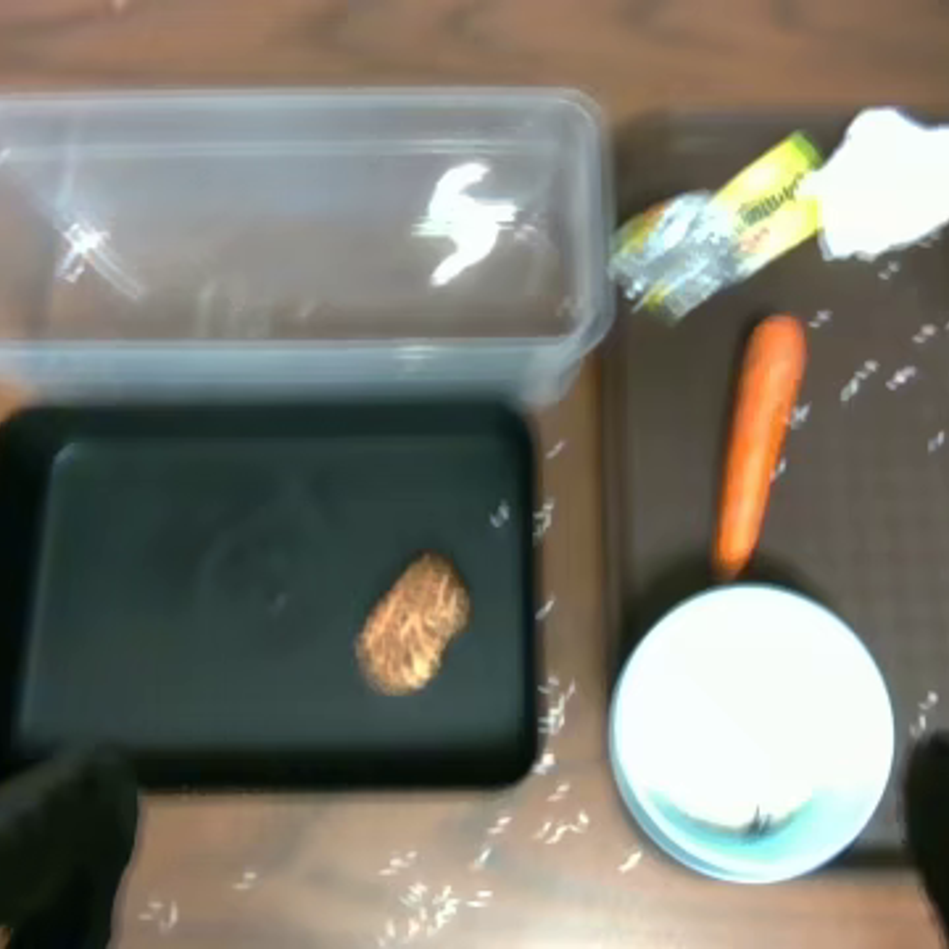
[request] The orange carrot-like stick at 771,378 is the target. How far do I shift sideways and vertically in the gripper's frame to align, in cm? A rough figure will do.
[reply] Right by 13 cm; down by 7 cm.
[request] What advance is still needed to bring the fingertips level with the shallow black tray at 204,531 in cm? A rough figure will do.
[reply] 31 cm.
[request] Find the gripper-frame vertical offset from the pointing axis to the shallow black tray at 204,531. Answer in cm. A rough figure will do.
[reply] Down by 15 cm.
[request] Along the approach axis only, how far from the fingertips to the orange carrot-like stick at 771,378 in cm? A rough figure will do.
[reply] 34 cm.
